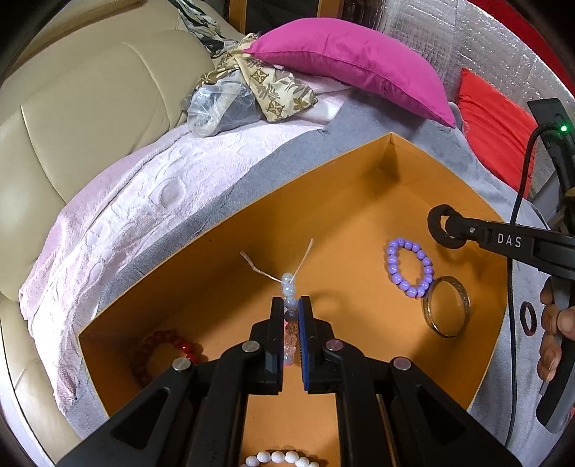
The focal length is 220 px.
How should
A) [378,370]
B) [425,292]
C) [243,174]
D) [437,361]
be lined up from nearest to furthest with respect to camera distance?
[378,370], [437,361], [425,292], [243,174]

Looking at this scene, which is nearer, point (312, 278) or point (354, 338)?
point (354, 338)

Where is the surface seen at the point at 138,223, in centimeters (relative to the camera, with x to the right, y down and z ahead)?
(-16.3, -2.6, 20.2)

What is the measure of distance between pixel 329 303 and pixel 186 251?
11.2 centimetres

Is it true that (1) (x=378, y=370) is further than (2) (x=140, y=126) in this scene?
No

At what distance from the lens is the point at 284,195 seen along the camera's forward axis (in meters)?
0.163

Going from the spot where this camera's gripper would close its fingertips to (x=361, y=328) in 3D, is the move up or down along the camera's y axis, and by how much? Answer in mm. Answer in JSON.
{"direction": "down", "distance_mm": 29}

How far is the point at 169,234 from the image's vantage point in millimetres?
197

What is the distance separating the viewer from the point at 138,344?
0.446 ft

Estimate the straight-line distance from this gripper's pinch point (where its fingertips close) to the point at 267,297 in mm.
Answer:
42

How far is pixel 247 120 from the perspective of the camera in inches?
14.34

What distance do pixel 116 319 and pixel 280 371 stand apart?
11.8 cm

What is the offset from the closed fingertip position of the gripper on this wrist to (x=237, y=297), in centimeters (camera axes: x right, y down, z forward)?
(-3.9, 0.6, 3.7)

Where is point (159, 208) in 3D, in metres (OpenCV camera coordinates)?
(-0.145, -0.043, 0.219)

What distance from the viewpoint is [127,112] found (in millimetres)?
251

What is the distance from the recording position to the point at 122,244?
0.186 meters

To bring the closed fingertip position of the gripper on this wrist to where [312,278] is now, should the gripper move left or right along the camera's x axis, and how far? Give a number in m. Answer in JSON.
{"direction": "right", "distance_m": 0.021}

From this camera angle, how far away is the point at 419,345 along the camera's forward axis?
0.489 ft

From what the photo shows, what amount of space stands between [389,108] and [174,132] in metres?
0.418

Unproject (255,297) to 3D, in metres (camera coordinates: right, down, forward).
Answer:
(-0.024, 0.040, 0.168)

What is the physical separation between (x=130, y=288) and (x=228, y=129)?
1.117 feet

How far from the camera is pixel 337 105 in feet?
1.227

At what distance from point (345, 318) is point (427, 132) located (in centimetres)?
41.4

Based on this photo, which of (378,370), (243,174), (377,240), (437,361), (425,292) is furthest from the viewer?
(243,174)

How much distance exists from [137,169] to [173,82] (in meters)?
0.209

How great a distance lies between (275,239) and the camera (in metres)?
0.194
